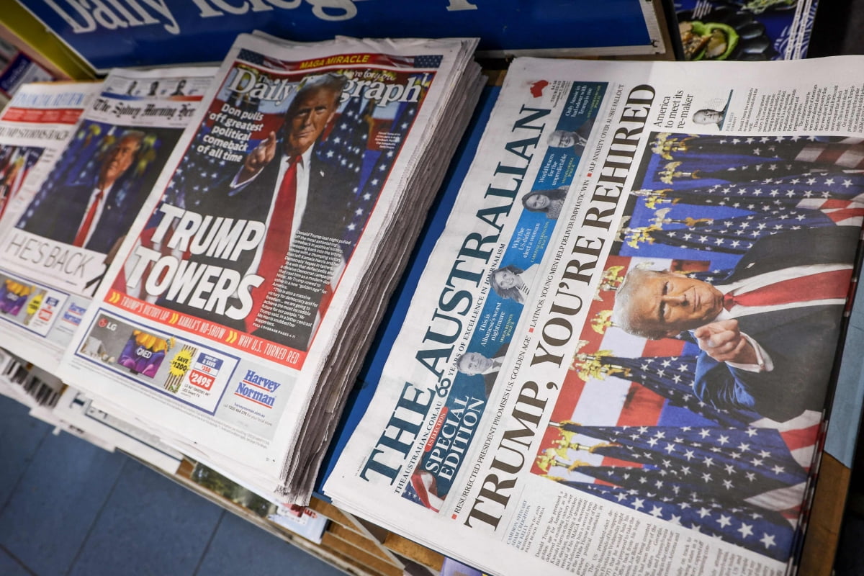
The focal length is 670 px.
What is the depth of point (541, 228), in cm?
49.6
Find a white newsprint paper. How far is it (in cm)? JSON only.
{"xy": [272, 249], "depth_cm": 52.4}
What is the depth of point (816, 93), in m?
0.454
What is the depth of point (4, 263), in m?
0.676
